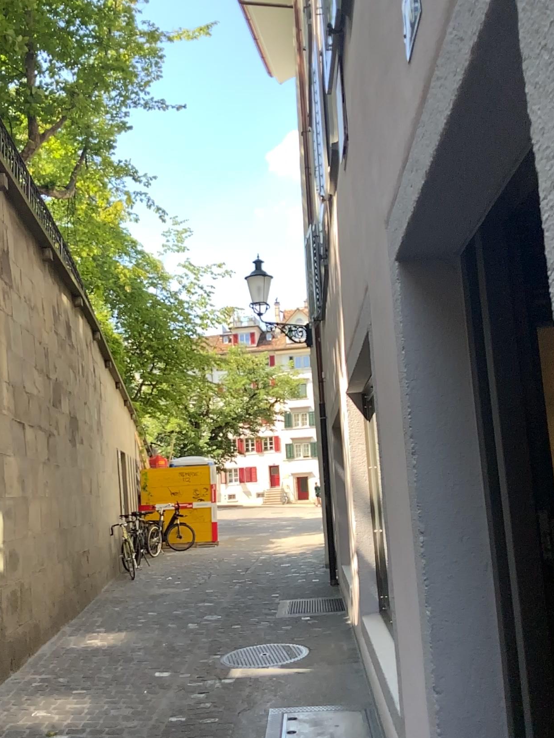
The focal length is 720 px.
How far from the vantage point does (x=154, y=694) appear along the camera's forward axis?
15.5 ft

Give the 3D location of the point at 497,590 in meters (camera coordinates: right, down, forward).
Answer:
(0.64, 0.64, 2.05)

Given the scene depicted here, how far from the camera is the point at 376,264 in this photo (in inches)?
129

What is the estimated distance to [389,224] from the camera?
2168 millimetres

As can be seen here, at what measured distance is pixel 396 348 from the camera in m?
2.27

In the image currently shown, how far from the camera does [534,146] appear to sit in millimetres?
888

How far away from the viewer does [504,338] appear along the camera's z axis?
79.2 inches

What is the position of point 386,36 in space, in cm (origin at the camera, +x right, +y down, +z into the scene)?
(33, -101, 217)

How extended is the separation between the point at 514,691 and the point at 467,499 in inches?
21.1

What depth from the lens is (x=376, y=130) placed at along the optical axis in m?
2.66

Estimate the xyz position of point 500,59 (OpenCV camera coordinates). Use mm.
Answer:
(376, -521, 1204)

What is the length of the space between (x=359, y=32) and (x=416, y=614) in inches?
84.5

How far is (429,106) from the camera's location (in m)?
1.51

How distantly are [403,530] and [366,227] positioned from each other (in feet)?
5.30

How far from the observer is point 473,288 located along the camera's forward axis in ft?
7.26
